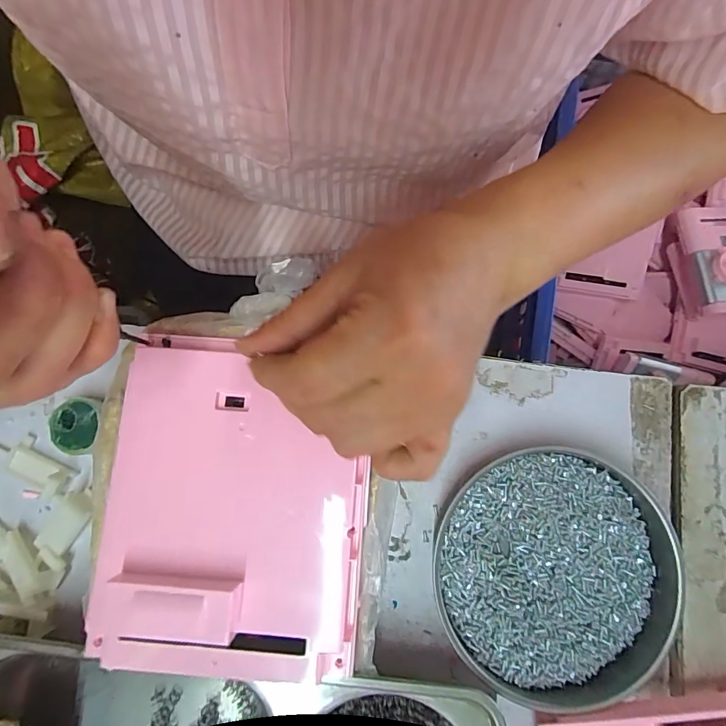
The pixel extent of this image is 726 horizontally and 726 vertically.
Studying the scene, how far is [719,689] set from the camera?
0.815 ft

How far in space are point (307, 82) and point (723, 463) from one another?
0.314 metres

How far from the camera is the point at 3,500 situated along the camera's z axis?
0.884 feet

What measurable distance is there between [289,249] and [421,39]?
0.169 m

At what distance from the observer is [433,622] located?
0.261 m

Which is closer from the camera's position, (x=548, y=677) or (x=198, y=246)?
(x=548, y=677)

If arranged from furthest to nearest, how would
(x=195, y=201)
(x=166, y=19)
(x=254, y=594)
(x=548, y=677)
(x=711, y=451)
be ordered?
(x=195, y=201), (x=711, y=451), (x=548, y=677), (x=254, y=594), (x=166, y=19)

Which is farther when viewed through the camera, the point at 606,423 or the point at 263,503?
the point at 606,423

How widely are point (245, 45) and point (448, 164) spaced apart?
11.7 centimetres

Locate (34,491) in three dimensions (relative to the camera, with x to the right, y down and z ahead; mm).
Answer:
(-203, 79, 271)

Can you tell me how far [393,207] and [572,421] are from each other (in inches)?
7.01

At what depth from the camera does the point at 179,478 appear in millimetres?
217

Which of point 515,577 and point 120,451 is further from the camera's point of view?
point 515,577

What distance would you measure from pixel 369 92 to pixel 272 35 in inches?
1.74

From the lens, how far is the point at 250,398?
224 millimetres

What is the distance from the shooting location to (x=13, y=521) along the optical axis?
0.267m

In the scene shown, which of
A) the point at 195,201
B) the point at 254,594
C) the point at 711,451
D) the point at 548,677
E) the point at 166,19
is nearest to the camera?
the point at 166,19

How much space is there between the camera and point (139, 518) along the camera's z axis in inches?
8.37

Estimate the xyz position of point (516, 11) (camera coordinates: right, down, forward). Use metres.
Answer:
(0.058, -0.133, 0.166)

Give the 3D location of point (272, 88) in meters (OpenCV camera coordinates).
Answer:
(-0.040, -0.120, 0.192)

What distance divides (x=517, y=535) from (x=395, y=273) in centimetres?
18.6

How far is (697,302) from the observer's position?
2.118 feet

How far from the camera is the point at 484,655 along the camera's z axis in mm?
245
